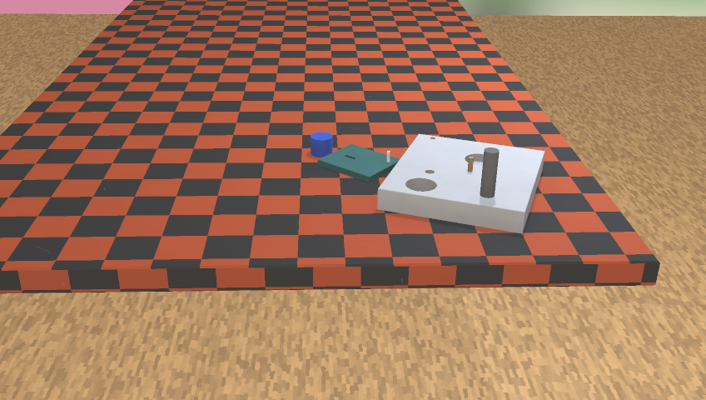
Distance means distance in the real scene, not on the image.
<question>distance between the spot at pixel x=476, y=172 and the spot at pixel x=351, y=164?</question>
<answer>0.161 meters.</answer>
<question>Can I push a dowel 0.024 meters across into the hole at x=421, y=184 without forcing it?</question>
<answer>Yep.</answer>
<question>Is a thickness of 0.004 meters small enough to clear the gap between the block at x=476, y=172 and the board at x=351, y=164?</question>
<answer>Yep.</answer>
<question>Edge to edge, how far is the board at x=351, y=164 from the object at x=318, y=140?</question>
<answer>0.007 meters.</answer>
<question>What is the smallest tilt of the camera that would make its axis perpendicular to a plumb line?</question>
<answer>26 deg.</answer>
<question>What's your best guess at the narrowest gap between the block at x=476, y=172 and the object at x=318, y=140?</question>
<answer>0.104 meters.</answer>
